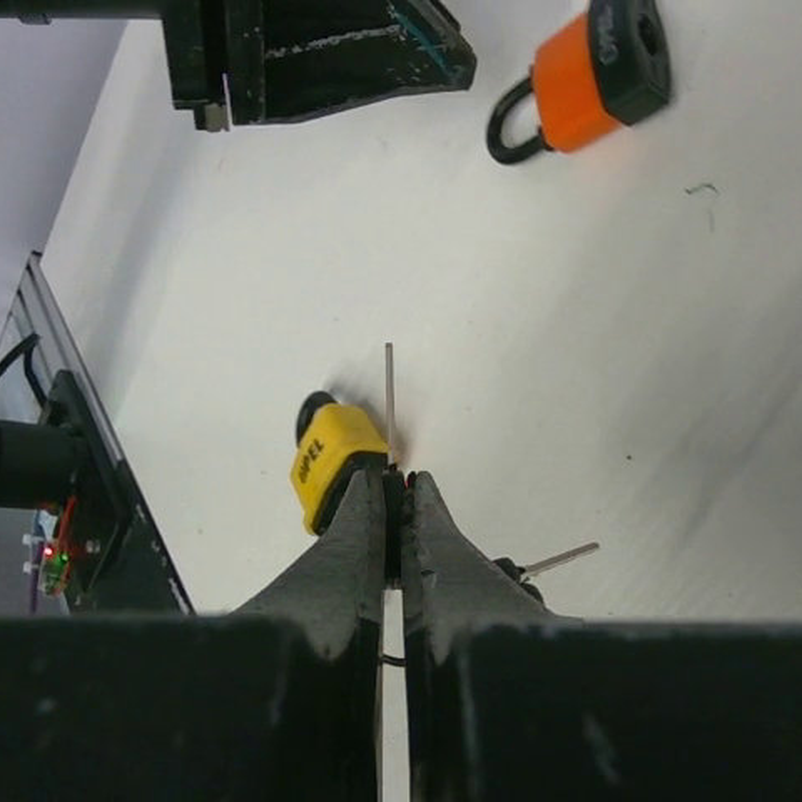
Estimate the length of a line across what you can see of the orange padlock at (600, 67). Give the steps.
Physical span ≈ 7.1 cm
Endpoints: (492, 116), (664, 39)
Span in the image = √((664 − 492)² + (116 − 39)²) = 188 px
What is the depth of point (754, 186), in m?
0.215
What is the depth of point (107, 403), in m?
0.539
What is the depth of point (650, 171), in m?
0.241
